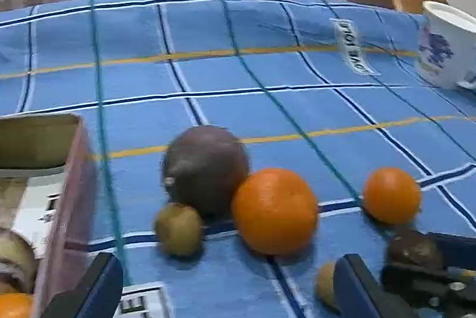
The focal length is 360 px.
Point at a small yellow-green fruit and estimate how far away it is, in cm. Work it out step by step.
Position in the image: (178, 224)
Edge pixels: (178, 204), (178, 256)
Span in the image = 256 − 204 = 52 px
Physical span ≈ 2.7 cm
Depth = focal length × physical span / span in the image = 360 × 2.7 / 52 = 18.7 cm
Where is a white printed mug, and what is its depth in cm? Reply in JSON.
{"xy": [454, 55], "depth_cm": 37.4}
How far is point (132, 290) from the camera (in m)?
0.167
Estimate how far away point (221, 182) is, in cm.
18.8
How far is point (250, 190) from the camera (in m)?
0.180
